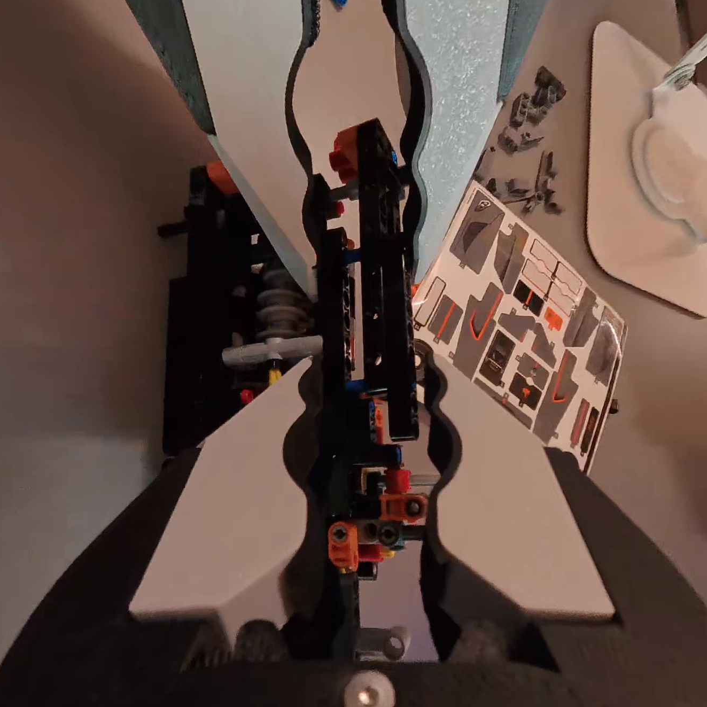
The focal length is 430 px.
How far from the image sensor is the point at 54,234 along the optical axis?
18.8cm

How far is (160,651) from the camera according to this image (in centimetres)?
5.4

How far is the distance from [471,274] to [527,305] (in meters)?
0.04

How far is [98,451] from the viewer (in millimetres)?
174

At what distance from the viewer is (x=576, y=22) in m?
0.37

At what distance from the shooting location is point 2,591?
0.15 metres

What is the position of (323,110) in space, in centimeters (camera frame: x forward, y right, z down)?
(25.3, -1.5, -13.1)

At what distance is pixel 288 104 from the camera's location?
120mm

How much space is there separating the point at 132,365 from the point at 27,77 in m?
0.13

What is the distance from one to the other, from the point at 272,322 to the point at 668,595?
14.0 cm

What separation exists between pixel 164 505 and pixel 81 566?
15 mm

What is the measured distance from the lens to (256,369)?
0.17 metres

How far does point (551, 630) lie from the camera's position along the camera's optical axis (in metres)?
0.06

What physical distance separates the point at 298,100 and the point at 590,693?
0.27m

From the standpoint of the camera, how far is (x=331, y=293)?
15.7 cm

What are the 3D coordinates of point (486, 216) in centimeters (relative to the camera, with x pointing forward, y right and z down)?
(27.8, 8.4, -8.4)

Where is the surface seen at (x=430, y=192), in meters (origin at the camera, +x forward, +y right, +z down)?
(0.135, 0.024, -0.048)
